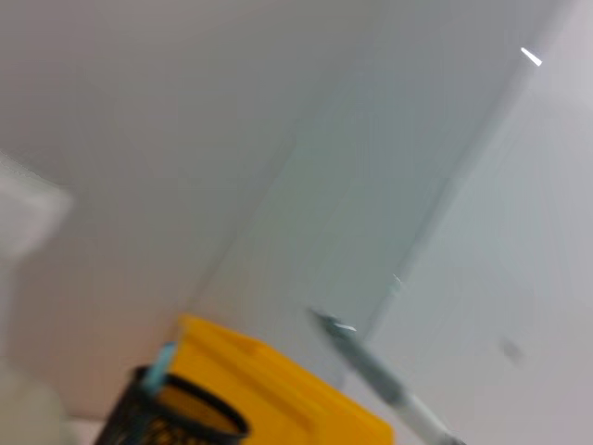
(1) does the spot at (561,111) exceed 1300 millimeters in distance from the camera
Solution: nope
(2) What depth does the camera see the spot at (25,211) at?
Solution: roughly 151 millimeters
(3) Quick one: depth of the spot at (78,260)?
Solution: roughly 449 millimeters
